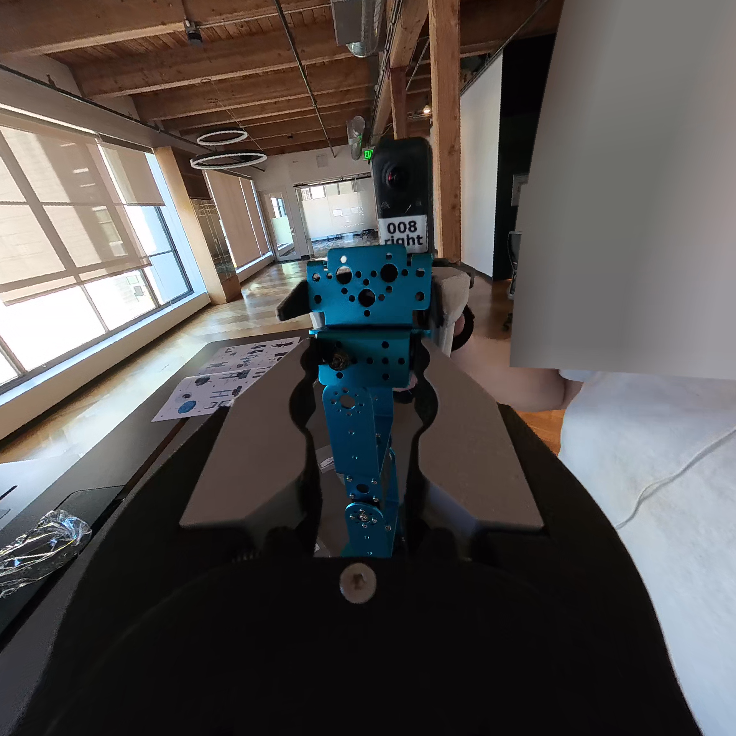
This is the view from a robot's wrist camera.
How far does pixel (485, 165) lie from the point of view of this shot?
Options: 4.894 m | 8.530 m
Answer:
4.894 m
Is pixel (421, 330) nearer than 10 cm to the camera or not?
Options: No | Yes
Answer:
No
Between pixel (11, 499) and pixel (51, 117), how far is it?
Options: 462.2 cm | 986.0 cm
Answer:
462.2 cm
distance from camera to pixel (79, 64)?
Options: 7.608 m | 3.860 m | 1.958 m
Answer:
3.860 m
